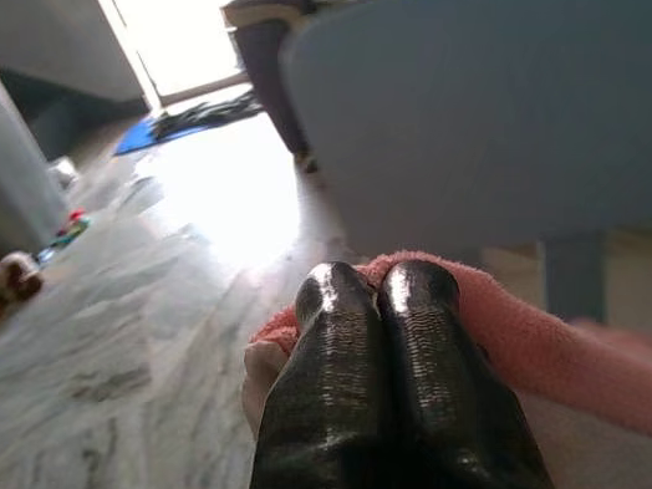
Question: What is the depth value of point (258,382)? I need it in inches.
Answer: Approximately 4.1 in.

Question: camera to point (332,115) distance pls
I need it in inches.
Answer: Approximately 14.0 in.

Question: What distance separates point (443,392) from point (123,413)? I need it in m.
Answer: Approximately 1.078 m.

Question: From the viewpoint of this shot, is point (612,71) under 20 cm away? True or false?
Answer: False.

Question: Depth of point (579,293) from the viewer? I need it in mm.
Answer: Approximately 388 mm.

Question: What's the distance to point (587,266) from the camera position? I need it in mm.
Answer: Approximately 380 mm.

